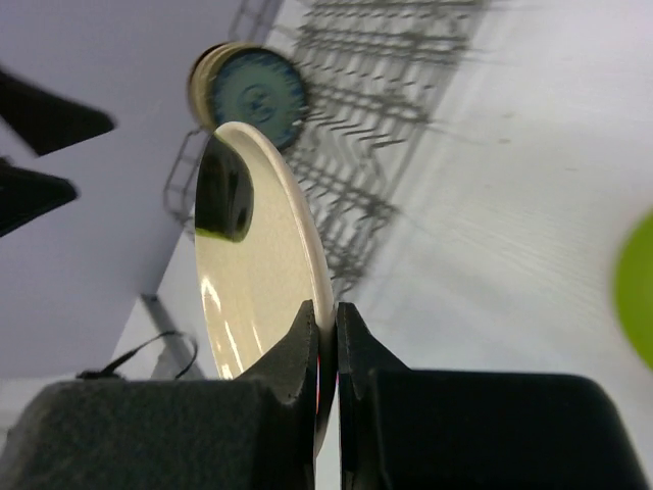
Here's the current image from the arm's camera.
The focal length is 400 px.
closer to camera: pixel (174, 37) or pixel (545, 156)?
Pixel (545, 156).
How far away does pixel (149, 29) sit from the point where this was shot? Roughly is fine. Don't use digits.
Sixty-eight centimetres.
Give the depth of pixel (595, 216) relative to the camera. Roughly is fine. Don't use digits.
Thirty-two centimetres.
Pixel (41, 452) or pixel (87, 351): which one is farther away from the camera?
Pixel (87, 351).
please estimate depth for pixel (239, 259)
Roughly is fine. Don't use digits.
Twenty-two centimetres.
